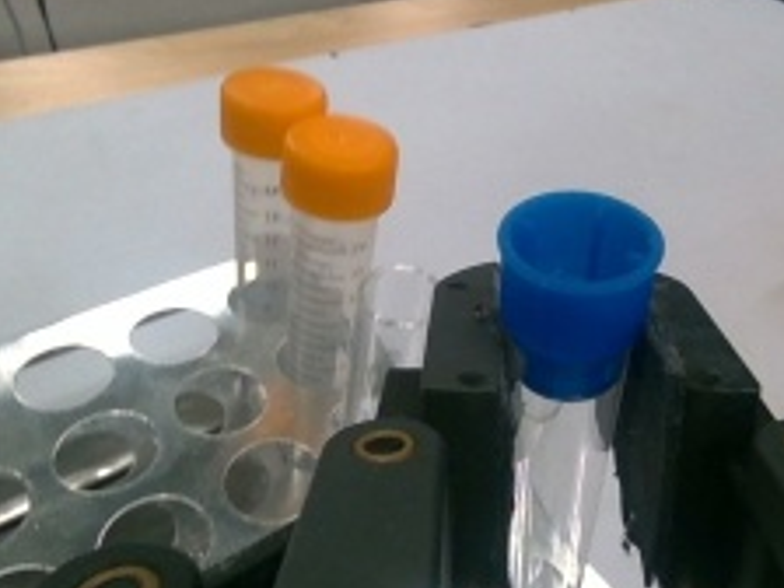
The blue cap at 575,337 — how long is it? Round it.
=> 1 inch
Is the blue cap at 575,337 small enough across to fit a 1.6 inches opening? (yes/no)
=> Yes
